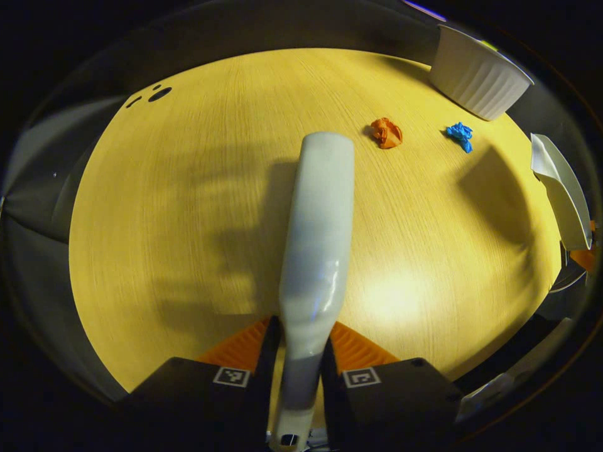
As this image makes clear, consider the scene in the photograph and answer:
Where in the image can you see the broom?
(316, 238)

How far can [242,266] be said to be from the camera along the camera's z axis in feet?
0.480

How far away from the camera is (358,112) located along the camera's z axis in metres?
0.181

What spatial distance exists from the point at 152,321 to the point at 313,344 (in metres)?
0.161

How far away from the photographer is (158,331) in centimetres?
13.1

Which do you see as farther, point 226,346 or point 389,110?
point 389,110

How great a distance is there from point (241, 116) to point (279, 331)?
0.230m

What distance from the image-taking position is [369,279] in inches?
5.70

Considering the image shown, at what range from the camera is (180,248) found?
0.488 feet

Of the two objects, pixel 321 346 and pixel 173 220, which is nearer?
pixel 321 346

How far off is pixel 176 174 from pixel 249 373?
7.61 inches

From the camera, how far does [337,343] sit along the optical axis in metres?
0.092

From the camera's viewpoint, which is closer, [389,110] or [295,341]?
[295,341]

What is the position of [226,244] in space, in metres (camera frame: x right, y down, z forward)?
(-0.059, 0.016, 0.150)

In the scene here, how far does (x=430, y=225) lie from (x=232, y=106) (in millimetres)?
251

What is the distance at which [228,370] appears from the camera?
2.31 inches

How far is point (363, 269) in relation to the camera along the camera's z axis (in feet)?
0.481

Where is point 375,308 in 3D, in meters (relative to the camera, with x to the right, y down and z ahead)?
(0.059, 0.074, 0.139)

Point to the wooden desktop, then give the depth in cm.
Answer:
(175,220), 15.4 cm
